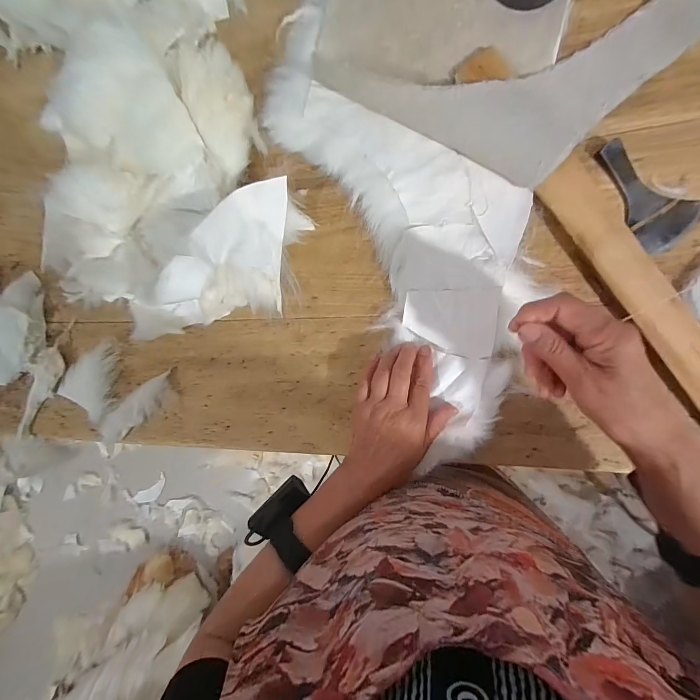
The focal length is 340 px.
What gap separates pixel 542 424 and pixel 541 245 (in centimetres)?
19.7

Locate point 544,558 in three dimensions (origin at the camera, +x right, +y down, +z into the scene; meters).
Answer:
(0.143, 0.154, 0.251)

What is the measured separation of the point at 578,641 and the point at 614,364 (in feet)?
0.562

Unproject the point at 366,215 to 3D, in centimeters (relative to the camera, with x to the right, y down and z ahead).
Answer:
(2.0, -15.6, 39.6)

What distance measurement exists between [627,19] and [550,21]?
0.260ft

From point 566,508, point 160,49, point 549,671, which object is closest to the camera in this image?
point 549,671

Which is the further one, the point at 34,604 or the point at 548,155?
the point at 34,604

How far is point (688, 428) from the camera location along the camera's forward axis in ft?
1.215

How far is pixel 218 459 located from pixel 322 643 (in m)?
1.183

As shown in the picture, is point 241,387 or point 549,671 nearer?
point 549,671

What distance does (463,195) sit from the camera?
1.231ft

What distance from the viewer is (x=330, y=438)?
40.8 centimetres

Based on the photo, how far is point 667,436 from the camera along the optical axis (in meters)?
0.234

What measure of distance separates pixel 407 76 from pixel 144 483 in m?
1.585

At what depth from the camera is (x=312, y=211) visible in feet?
1.335

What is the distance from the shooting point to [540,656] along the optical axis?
0.558 ft

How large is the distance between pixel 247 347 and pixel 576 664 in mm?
387

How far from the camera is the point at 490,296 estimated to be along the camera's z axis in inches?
14.32

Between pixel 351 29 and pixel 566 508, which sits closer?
pixel 351 29

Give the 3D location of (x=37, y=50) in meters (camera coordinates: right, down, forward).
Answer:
(-0.409, -0.391, 0.445)

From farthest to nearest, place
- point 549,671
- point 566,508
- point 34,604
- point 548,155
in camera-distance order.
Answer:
point 34,604 > point 566,508 > point 548,155 > point 549,671

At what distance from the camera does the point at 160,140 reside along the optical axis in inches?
15.29

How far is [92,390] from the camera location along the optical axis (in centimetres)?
43.9
